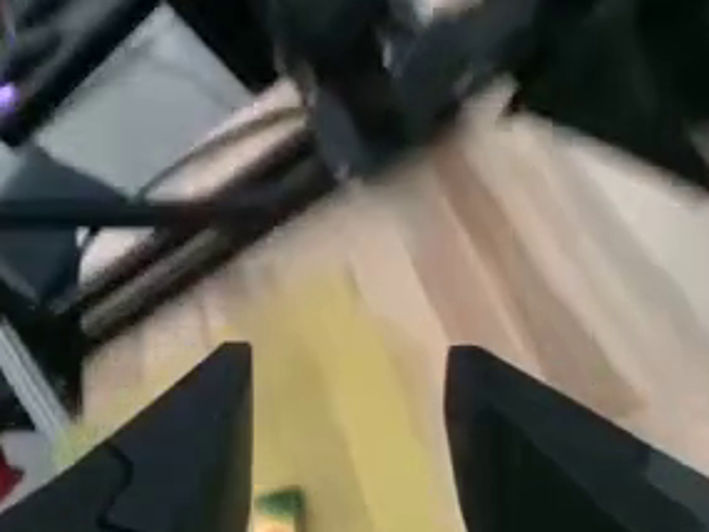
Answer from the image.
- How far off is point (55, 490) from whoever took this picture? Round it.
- 7 centimetres.
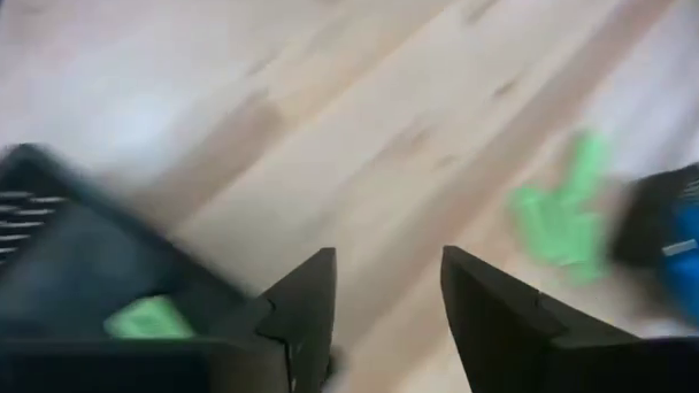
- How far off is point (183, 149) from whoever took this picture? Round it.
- 20 centimetres.
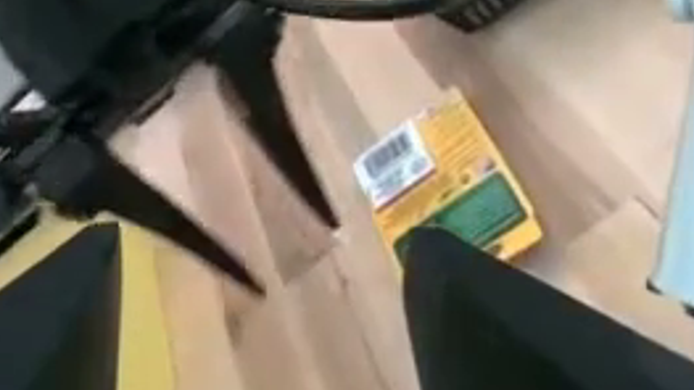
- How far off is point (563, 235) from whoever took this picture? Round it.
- 40 centimetres.
